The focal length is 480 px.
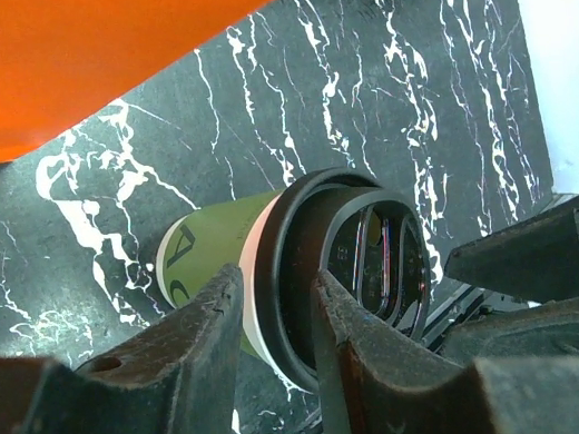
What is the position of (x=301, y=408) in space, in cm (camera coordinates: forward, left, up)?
(32.2, -0.8, -12.9)

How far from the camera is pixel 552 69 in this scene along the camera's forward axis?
1.873ft

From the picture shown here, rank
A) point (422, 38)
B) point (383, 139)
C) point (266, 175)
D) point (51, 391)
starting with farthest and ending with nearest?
point (422, 38)
point (383, 139)
point (266, 175)
point (51, 391)

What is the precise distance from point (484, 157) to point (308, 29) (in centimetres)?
24.8

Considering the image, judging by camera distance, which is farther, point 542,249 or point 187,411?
point 542,249

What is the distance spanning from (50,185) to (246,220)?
10.4 cm

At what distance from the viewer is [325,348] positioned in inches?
3.93

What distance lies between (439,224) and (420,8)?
0.619 feet

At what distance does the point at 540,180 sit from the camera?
56.8cm

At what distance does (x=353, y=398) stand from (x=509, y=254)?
16.0 centimetres

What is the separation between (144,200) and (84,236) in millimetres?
36

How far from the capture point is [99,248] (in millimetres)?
237

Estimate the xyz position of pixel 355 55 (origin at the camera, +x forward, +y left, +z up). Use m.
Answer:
(0.361, -0.050, 0.121)

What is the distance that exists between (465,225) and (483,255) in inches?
10.51

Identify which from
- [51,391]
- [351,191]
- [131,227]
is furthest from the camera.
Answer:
[131,227]

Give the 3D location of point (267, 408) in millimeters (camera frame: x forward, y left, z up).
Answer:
(303, 14, -121)

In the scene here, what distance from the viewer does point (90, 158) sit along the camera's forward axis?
235 mm

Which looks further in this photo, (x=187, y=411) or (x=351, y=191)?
(x=351, y=191)

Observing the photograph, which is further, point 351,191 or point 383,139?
point 383,139

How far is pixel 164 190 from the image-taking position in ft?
0.85

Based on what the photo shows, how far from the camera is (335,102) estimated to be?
1.135ft

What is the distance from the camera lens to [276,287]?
0.16m

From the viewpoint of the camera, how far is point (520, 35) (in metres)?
0.54
